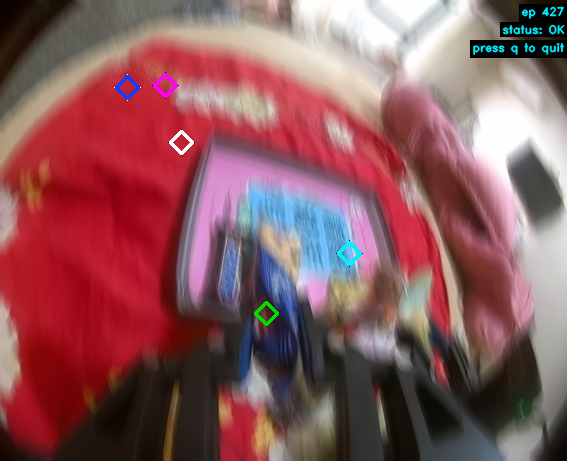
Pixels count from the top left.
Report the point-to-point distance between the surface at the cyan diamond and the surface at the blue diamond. 0.471 m.
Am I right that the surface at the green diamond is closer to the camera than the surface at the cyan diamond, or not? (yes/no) Yes.
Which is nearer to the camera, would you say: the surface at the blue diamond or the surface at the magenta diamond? The surface at the blue diamond.
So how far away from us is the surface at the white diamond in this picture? 0.250 m.
